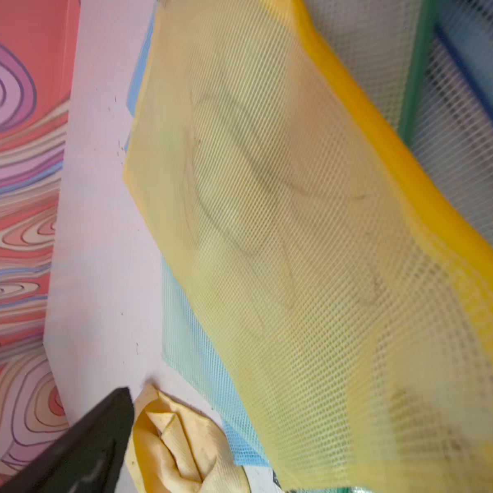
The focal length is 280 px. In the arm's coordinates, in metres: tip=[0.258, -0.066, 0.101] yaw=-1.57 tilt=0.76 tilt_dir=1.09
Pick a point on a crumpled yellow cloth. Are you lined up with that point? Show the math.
Crumpled yellow cloth: at (178, 452)
Spot straight below the gripper: (372, 324)
Gap right in the picture ≈ -0.210 m
Gap up in the picture ≈ -0.202 m
Picture right, in the arm's axes = (cos(yaw), sin(yaw)) = (cos(-1.57), sin(-1.57)) = (0.001, -1.000)
Picture up, in the arm's axes = (-sin(yaw), cos(yaw)) = (1.000, 0.001)
Move = gap right * picture right + gap up * picture up = -0.210 * (0.001, -1.000) + (-0.202) * (1.000, 0.001) = (-0.202, 0.210) m
Target = tip + move = (0.258, -0.066) + (-0.202, 0.210) = (0.056, 0.144) m
Distance to move = sqrt((-0.202)^2 + 0.210^2) = 0.291 m
Lined up (within 0.02 m)? 0.291 >= 0.02, so no
